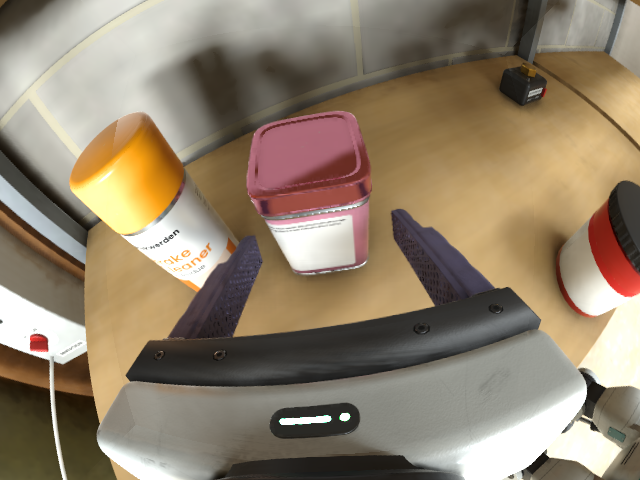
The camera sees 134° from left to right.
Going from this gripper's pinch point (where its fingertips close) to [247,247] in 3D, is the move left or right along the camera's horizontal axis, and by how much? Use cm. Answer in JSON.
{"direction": "left", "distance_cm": 5.4}

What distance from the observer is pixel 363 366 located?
0.061 m

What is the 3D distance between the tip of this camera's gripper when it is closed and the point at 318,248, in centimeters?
1.0

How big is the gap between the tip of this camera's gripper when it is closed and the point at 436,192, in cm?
14.9

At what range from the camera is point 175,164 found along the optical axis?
145mm

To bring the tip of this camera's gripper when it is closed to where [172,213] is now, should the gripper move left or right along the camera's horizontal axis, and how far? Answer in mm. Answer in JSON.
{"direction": "left", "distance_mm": 93}

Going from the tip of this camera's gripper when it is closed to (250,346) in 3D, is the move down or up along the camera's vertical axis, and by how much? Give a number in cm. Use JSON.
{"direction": "down", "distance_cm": 3.4}

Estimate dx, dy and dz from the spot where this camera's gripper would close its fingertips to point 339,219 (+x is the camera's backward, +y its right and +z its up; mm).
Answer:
(31, 9, 11)

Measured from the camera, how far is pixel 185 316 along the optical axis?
0.374 feet

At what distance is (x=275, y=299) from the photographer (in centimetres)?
24.3

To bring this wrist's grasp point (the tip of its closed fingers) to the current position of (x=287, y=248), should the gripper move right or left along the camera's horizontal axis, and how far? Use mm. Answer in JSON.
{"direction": "left", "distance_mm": 28}

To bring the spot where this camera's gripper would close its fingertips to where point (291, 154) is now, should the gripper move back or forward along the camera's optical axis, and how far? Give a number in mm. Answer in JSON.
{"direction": "back", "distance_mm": 41}

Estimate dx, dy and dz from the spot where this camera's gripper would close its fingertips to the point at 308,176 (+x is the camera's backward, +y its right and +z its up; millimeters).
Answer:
(53, -10, 34)

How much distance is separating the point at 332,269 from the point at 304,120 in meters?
0.129

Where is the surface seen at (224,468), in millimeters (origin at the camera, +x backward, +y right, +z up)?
(-39, -19, -46)

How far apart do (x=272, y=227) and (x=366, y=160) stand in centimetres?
7.6

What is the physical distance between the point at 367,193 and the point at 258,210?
0.067m

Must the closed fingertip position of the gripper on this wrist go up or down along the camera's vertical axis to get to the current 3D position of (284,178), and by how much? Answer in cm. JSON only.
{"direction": "up", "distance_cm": 3.4}

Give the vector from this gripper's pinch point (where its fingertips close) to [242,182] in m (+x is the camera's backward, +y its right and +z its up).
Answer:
(-0.117, -0.100, 0.069)

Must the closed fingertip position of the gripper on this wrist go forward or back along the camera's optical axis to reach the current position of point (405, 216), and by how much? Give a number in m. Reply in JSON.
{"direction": "back", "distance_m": 0.028}
